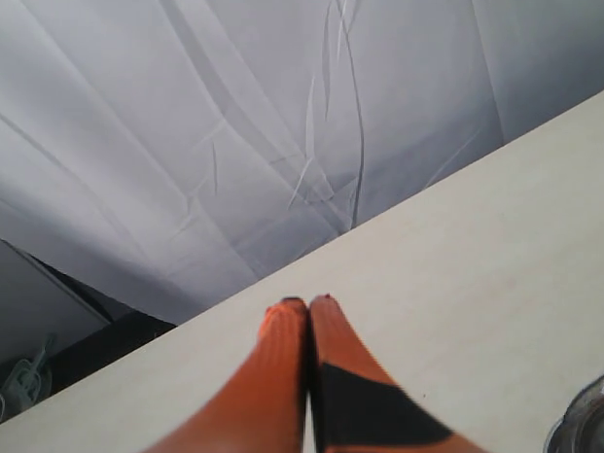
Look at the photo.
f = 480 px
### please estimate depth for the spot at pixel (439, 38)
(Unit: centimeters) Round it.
56 cm

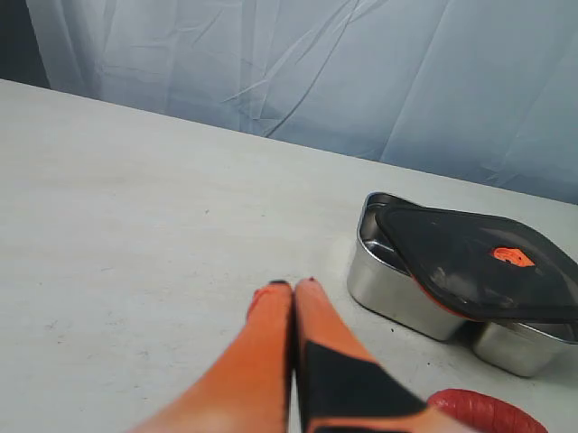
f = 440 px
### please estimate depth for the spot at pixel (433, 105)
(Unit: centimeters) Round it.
82 cm

